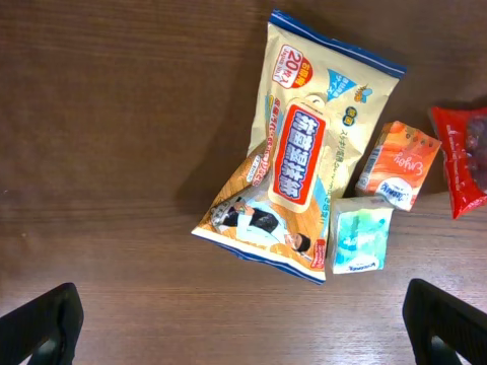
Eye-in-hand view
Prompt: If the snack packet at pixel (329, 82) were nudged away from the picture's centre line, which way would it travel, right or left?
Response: right

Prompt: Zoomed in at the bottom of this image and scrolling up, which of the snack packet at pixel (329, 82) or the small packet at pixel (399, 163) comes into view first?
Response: the small packet

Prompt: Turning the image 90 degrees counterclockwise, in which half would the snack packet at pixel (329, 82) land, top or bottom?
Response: top

